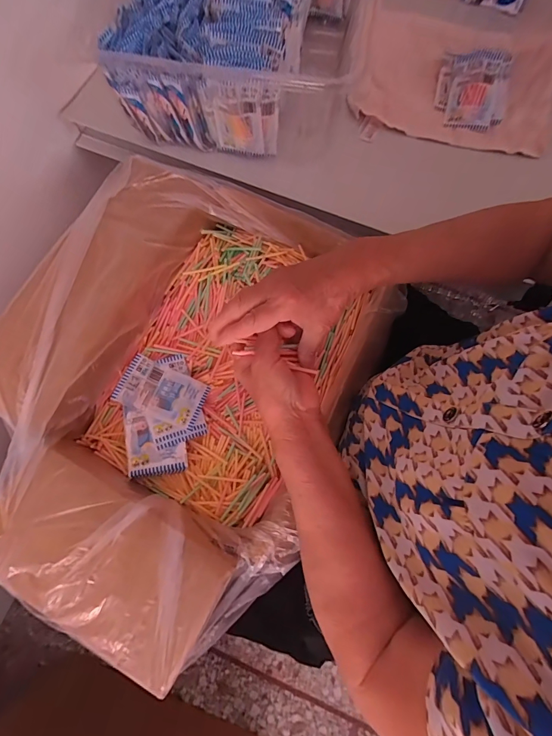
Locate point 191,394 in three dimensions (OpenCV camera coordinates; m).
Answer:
(-0.108, 0.034, 0.457)

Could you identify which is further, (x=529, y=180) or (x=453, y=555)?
(x=529, y=180)

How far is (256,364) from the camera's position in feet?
1.101

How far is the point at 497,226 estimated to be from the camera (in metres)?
0.343

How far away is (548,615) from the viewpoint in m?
0.175

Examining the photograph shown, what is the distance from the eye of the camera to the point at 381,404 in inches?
14.37

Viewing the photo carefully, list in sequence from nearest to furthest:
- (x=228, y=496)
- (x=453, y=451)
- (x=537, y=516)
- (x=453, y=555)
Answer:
(x=537, y=516), (x=453, y=555), (x=453, y=451), (x=228, y=496)

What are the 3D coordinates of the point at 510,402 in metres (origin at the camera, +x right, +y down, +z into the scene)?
(0.174, 0.025, 0.265)

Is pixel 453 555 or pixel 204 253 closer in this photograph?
pixel 453 555

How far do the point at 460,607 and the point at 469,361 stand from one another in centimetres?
19.6

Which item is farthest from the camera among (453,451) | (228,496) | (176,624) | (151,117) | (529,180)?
(529,180)

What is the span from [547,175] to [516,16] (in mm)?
302

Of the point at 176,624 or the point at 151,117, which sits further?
the point at 151,117

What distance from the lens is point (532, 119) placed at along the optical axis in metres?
0.537

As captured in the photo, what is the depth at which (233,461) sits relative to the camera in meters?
0.453

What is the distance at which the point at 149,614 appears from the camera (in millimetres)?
329

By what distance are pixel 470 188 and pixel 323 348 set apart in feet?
1.315

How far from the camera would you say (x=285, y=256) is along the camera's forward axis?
519 mm

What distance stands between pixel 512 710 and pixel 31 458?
418mm

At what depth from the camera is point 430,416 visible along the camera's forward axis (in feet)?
1.071

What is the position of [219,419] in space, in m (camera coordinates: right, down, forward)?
(-0.074, 0.067, 0.467)

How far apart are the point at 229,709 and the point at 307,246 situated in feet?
3.420

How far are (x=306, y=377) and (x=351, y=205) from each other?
47.1 cm
